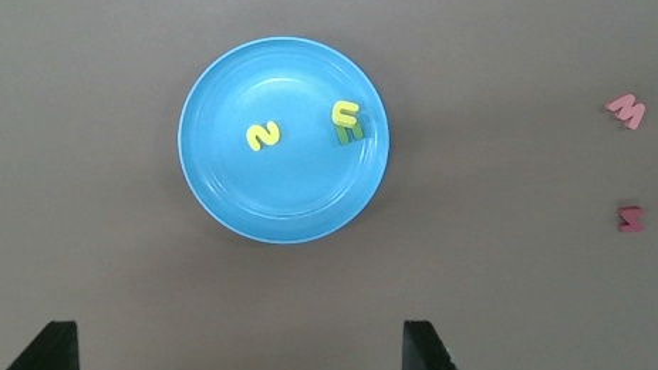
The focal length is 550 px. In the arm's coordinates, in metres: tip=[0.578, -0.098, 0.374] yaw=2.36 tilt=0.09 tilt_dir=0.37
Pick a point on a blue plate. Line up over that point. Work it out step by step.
Blue plate: at (290, 192)
Where the gripper would land: (281, 121)
Offset right in the picture ≈ 0.008 m
Offset up in the picture ≈ -0.071 m
Picture right, in the arm's axes = (cos(yaw), sin(yaw)) = (cos(2.36), sin(2.36)) = (-0.710, 0.704)
Picture up, in the arm's axes = (-sin(yaw), cos(yaw)) = (-0.704, -0.710)
Move = offset right · picture right + offset up · picture up = 0.008 · (-0.710, 0.704) + (-0.071) · (-0.704, -0.710) = (0.044, 0.056) m
Target = tip + move = (0.578, -0.098) + (0.044, 0.056) = (0.622, -0.042) m
Length of the move = √(0.044² + 0.056²) = 0.071 m
Lined up before the move (within 0.02 m)? 0.071 ≥ 0.02, so no
